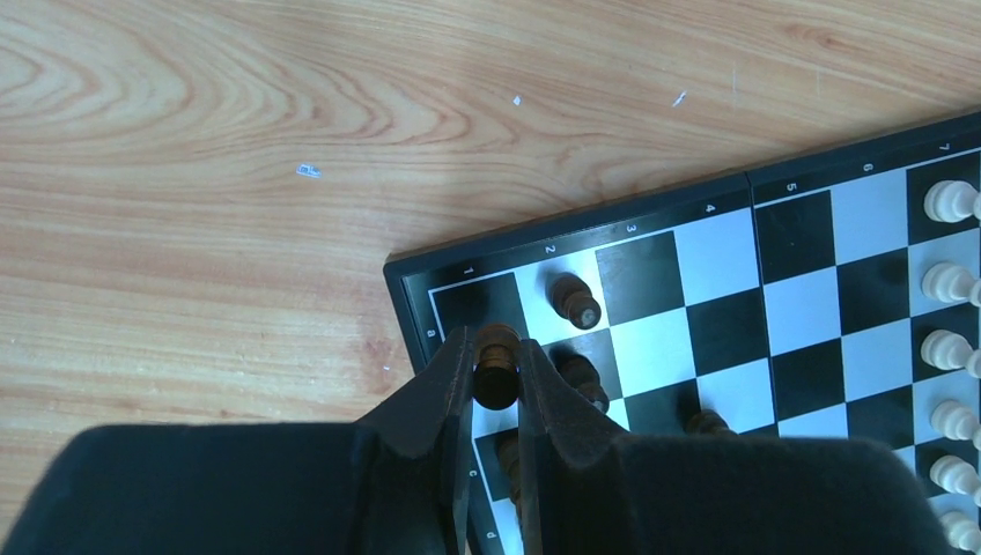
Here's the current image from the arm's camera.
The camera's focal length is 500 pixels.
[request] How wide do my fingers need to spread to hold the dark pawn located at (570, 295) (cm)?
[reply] I'd say 1.4 centimetres.
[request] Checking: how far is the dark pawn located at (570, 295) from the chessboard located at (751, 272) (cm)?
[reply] 7.8 centimetres
